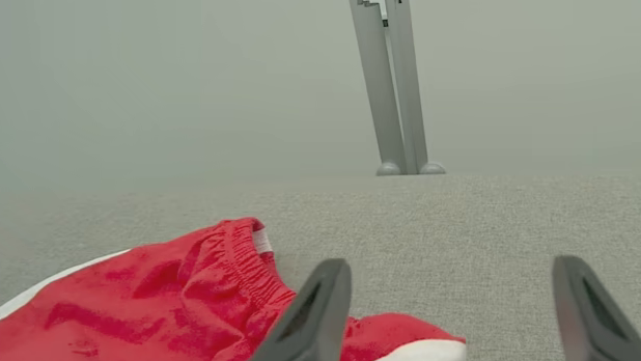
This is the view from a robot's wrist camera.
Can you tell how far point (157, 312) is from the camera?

33.4 cm

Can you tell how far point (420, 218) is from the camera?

38.4 cm

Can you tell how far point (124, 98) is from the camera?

89.8 cm

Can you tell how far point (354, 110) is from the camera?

77.7 cm

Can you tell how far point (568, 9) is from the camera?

60.3 cm

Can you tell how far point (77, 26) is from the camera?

86.4 cm

